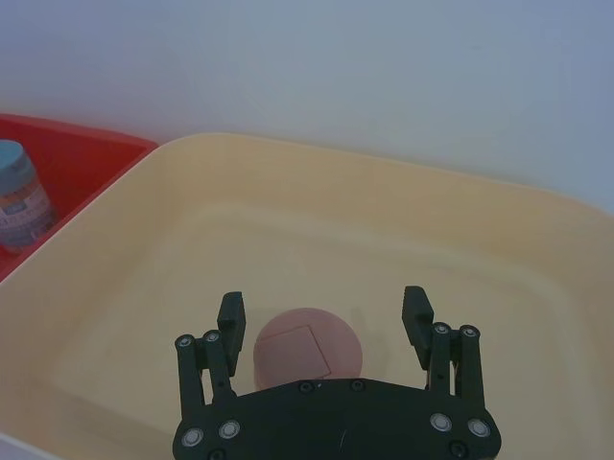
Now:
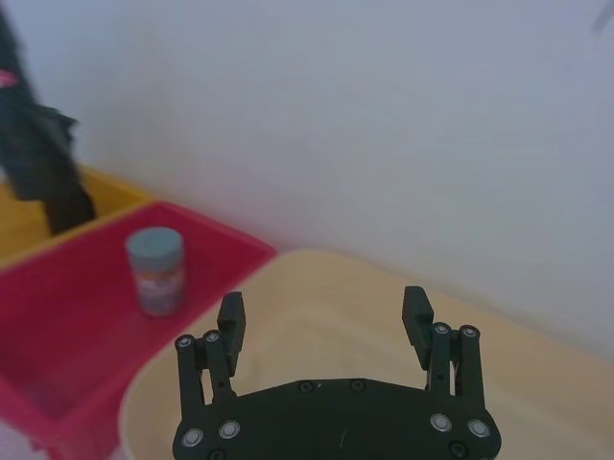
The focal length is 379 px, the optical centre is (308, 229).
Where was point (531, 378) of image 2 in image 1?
[459, 222]
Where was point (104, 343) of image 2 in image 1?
out of view
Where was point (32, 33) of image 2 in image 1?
out of view
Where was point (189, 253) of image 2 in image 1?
[57, 172]
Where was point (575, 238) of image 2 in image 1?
[489, 48]
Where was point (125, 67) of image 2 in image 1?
out of view
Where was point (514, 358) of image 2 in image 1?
[441, 206]
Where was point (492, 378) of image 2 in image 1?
[422, 232]
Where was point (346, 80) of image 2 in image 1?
out of view
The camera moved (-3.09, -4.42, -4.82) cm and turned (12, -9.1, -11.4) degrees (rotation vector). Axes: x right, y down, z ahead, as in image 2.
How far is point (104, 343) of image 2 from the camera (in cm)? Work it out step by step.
Match in image 1: out of view, so can't triangulate
Depth by eye ~ 34.7 cm
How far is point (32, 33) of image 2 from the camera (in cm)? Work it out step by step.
Match in image 1: out of view, so can't triangulate
Depth by eye ~ 51.1 cm
